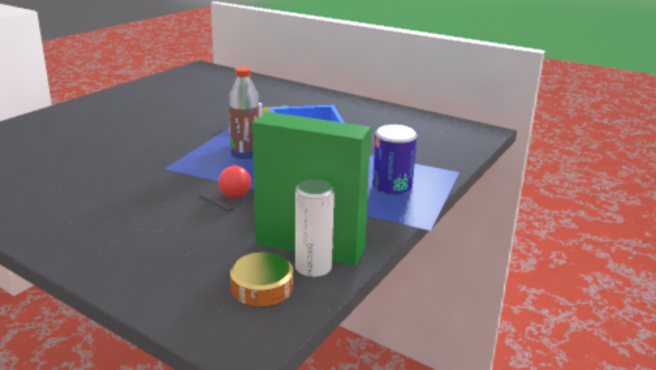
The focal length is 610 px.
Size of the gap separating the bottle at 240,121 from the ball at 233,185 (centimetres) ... 13 centimetres
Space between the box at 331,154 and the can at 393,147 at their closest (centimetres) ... 18 centimetres
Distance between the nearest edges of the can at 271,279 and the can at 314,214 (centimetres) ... 2 centimetres
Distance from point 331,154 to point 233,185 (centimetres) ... 27 centimetres
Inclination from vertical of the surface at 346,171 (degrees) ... 0 deg
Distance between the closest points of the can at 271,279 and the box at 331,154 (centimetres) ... 6 centimetres
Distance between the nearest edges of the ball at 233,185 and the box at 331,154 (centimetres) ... 10 centimetres
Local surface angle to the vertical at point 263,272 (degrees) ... 90 deg
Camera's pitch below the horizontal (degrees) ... 27 deg
